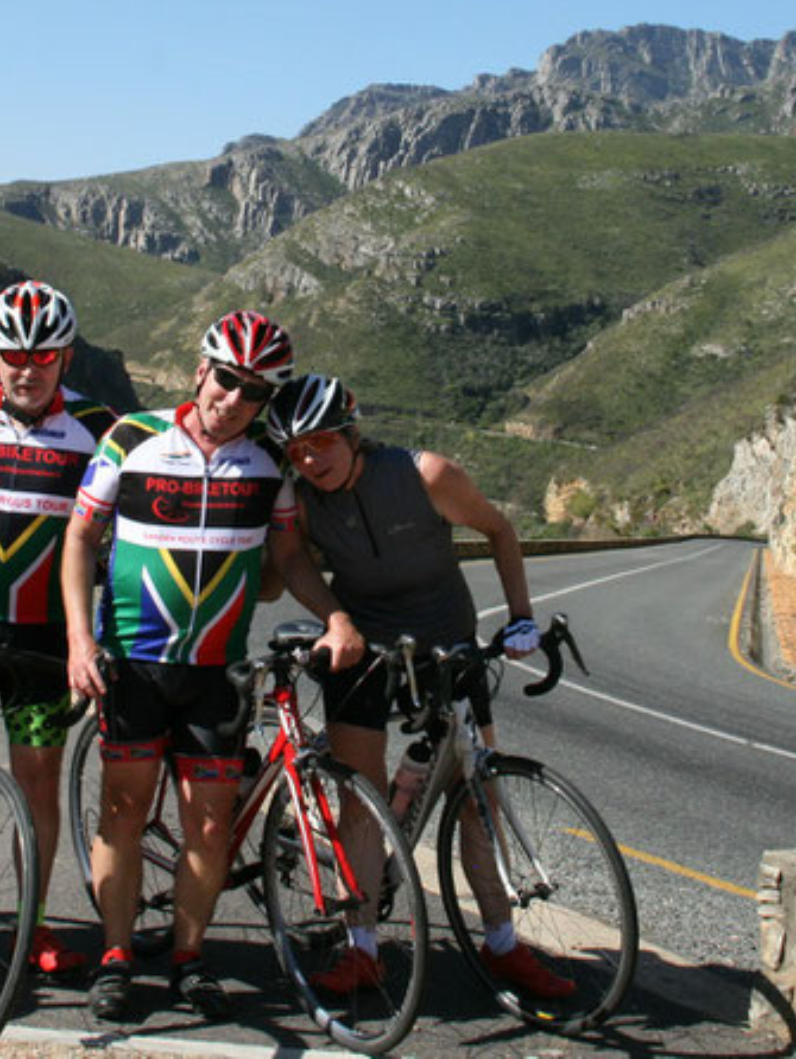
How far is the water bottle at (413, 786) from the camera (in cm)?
426.4
